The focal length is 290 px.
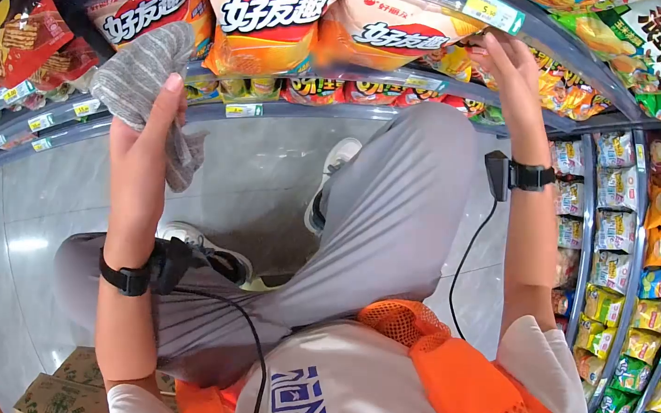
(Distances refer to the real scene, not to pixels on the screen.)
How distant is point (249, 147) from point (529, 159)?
662mm

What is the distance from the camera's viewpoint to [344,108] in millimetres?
773

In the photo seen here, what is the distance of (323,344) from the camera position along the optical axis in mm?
333

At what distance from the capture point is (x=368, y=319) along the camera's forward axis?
0.429m

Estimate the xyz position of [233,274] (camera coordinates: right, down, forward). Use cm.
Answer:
(-23.5, 15.9, 64.7)

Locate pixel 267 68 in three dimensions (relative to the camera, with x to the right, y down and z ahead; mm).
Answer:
(-84, -183, 343)

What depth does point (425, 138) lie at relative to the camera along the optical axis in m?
0.337

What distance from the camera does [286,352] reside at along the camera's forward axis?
325 millimetres

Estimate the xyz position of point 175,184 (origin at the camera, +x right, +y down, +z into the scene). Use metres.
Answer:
(-0.161, -0.025, 0.268)

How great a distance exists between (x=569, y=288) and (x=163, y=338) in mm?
1396

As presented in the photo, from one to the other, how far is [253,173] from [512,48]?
0.668 metres

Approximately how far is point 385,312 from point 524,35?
45.3cm

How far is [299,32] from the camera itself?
0.278 m

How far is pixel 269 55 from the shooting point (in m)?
0.307

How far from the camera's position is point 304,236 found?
0.799 m

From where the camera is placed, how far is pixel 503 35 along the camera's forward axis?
287 millimetres

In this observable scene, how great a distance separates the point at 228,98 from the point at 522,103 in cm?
60.8
